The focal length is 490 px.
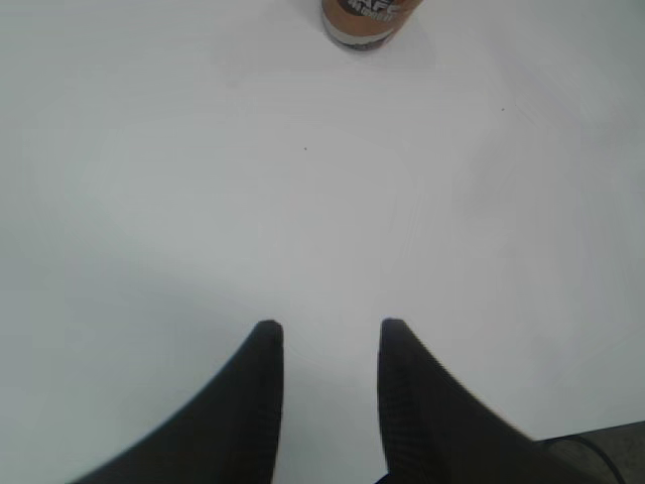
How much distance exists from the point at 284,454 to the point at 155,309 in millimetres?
122

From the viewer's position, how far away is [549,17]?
0.40 m

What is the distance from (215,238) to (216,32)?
0.452ft

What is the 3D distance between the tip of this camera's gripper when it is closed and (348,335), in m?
0.22

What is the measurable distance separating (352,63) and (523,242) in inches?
7.16

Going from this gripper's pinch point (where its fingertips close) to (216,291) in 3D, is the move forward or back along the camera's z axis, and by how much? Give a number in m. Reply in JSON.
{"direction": "forward", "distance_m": 0.196}

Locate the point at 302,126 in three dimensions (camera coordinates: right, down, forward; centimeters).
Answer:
(-1.4, -6.8, 34.1)

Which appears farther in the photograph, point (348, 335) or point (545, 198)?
point (545, 198)

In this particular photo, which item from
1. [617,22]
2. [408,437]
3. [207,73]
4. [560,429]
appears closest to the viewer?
[408,437]

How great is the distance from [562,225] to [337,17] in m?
0.23

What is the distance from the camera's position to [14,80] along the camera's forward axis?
0.30 meters

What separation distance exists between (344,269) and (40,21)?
24.6cm

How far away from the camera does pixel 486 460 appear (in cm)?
6.5

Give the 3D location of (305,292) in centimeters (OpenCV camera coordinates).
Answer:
(-1.1, 4.5, 32.9)

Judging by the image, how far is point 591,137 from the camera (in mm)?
392

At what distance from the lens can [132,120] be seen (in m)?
0.32

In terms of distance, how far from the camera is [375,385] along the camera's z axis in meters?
0.33

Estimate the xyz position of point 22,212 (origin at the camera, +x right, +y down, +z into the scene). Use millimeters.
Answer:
(-178, -8, 296)

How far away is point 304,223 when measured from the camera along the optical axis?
0.33m

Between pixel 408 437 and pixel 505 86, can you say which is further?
pixel 505 86

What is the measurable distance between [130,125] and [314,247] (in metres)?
0.14

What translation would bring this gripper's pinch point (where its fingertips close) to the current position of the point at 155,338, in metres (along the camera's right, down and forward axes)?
(-0.105, 0.037, 0.185)

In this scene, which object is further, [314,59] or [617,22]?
[617,22]

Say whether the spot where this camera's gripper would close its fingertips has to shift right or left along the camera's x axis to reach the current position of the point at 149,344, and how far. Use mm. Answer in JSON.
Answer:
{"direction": "left", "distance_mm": 108}

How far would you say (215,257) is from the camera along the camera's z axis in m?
0.32

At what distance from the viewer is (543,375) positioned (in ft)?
1.19

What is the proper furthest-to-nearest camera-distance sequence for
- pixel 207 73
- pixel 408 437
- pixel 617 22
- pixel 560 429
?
pixel 617 22
pixel 560 429
pixel 207 73
pixel 408 437
